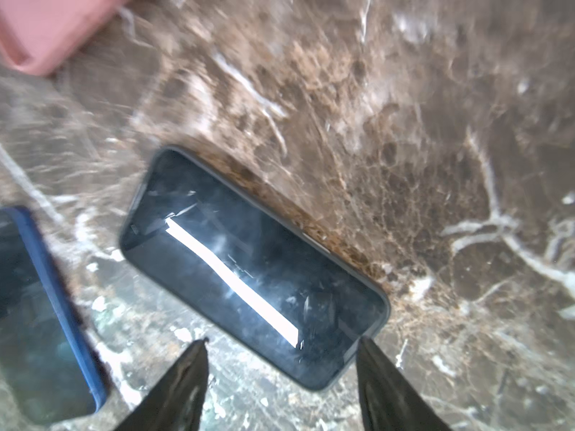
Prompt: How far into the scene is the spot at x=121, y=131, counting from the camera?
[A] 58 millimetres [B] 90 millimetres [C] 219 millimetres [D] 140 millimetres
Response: D

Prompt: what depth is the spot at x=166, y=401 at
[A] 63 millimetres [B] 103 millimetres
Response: A

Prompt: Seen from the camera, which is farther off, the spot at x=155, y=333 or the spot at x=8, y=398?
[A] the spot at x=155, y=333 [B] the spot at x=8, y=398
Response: B

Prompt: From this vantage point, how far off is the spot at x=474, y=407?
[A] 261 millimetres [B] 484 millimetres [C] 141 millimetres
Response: C

